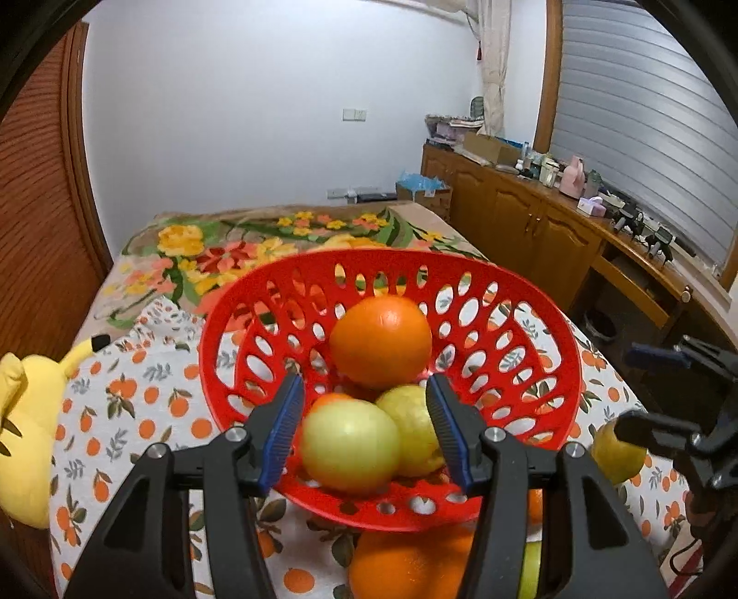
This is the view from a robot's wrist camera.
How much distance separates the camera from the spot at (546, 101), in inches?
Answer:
46.1 inches
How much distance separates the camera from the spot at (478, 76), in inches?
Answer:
64.5 inches
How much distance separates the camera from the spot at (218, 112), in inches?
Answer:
51.6 inches
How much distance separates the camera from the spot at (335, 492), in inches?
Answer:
4.8 inches
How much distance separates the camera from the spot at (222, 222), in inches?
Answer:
41.6 inches
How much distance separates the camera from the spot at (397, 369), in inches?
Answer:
8.1 inches
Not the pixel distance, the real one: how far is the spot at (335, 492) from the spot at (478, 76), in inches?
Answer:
106.0 inches
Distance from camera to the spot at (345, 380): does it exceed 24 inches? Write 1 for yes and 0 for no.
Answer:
0
